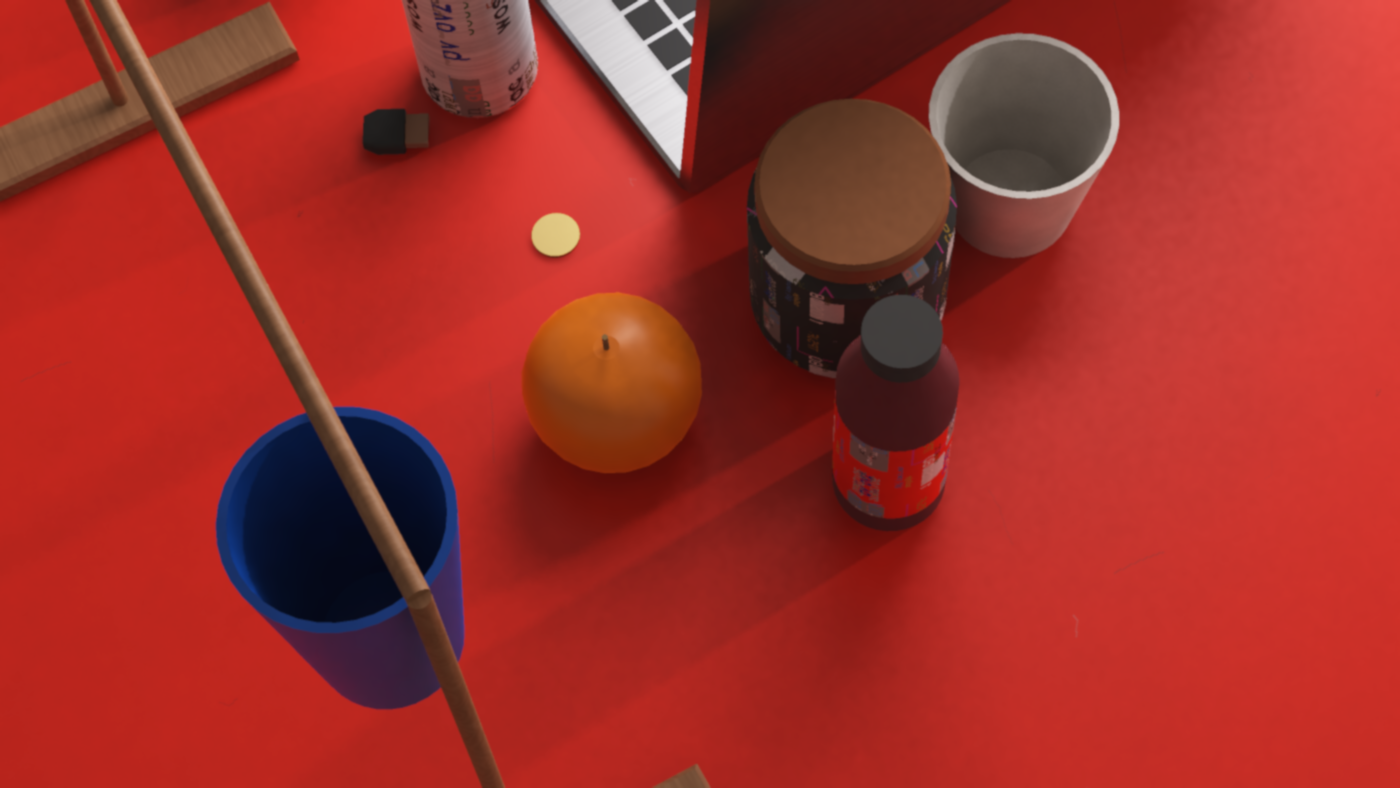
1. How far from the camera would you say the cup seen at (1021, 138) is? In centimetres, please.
114.1
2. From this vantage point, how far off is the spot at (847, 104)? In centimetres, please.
104.7
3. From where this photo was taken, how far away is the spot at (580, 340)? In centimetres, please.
104.7
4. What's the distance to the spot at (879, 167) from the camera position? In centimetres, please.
103.5
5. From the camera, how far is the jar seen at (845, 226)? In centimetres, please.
102.4
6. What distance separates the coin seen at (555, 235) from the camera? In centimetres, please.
114.1
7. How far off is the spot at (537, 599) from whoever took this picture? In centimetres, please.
107.5
